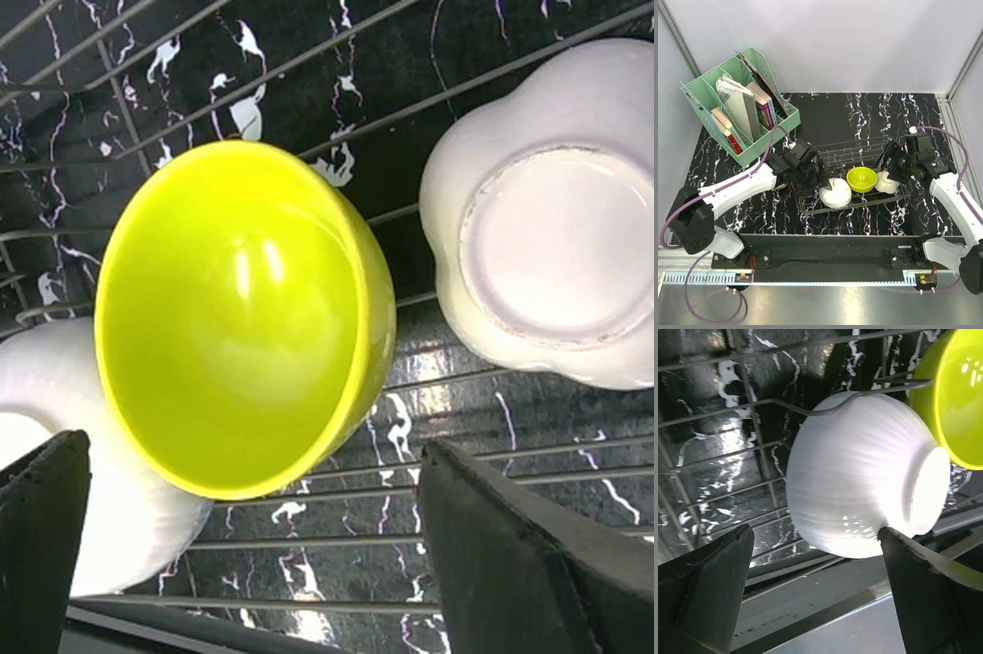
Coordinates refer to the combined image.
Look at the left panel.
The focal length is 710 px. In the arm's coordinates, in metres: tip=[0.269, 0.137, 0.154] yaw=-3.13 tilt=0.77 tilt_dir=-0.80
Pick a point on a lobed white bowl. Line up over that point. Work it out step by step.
Lobed white bowl: at (593, 215)
Going straight down, the gripper lands at: (362, 373)
Error right in the image ≈ 0.049 m
Error up in the image ≈ 0.043 m
Image right, in the arm's axes = (cos(yaw), sin(yaw)) = (cos(-3.13), sin(-3.13)) = (-1.000, -0.012)
Image up, in the arm's axes = (-sin(yaw), cos(yaw)) = (0.012, -1.000)
Move = error right × image right + error up × image up = 0.049 × (-1.000, -0.012) + 0.043 × (0.012, -1.000) = (-0.048, -0.044) m
New position = tip + move = (0.269, 0.137) + (-0.048, -0.044) = (0.221, 0.093) m
Distance to move = √((-0.048)² + (-0.044)²) = 0.065 m
Lined up before the move (within 0.02 m)? 0.065 ≥ 0.02, so no
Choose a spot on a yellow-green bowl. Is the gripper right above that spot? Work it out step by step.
Yellow-green bowl: at (239, 316)
Going straight down, the gripper lands at: (362, 373)
Error right in the image ≈ -0.067 m
Error up in the image ≈ -0.003 m
Image right, in the arm's axes = (cos(yaw), sin(yaw)) = (cos(-3.13), sin(-3.13)) = (-1.000, -0.012)
Image up, in the arm's axes = (-sin(yaw), cos(yaw)) = (0.012, -1.000)
Move = error right × image right + error up × image up = -0.067 × (-1.000, -0.012) + (-0.003) × (0.012, -1.000) = (0.067, 0.004) m
New position = tip + move = (0.269, 0.137) + (0.067, 0.004) = (0.336, 0.141) m
Distance to move = √(0.067² + 0.004²) = 0.067 m
Lined up (within 0.02 m)? 0.067 ≥ 0.02, so no
